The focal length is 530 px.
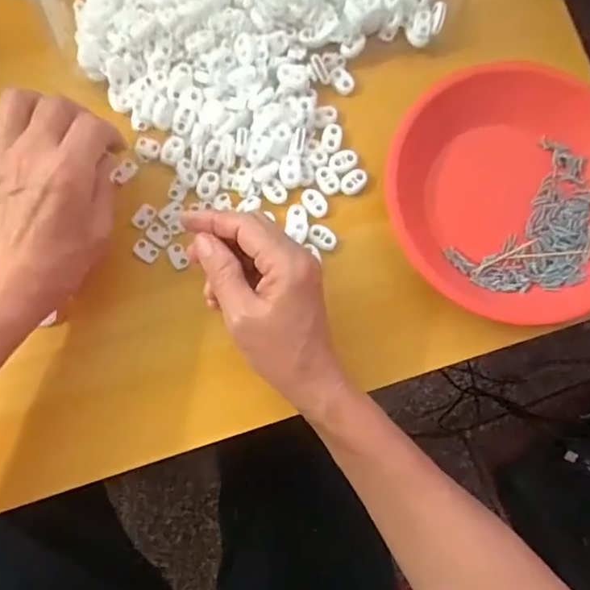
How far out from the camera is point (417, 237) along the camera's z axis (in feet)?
1.338

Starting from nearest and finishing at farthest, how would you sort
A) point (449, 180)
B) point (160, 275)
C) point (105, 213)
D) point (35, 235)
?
point (35, 235) < point (105, 213) < point (160, 275) < point (449, 180)

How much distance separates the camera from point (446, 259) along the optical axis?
0.405 meters

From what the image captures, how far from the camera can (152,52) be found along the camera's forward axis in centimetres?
40.8

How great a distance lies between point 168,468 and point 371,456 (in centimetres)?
59.9

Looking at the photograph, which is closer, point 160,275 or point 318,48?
point 160,275

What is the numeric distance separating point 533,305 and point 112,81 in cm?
34.7

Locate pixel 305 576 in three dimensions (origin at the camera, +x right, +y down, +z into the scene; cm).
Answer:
(1.0, 25.9, 45.4)

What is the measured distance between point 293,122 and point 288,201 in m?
0.058

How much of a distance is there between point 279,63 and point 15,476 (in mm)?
353

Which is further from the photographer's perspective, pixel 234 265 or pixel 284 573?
pixel 284 573

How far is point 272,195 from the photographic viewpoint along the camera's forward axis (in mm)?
405

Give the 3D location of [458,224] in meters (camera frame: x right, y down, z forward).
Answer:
(0.124, -0.052, 0.417)

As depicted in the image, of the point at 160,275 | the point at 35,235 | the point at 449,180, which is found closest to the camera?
the point at 35,235

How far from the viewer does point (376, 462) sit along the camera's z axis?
322mm

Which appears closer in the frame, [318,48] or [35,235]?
[35,235]

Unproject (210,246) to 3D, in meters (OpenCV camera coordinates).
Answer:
(-0.054, -0.030, 0.341)

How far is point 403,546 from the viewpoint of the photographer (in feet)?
1.102

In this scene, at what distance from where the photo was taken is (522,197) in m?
0.428

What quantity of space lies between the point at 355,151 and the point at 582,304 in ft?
0.658

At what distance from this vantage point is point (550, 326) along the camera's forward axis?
0.381 m

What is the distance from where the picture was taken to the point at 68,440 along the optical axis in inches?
14.06

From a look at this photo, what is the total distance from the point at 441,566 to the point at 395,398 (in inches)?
23.39
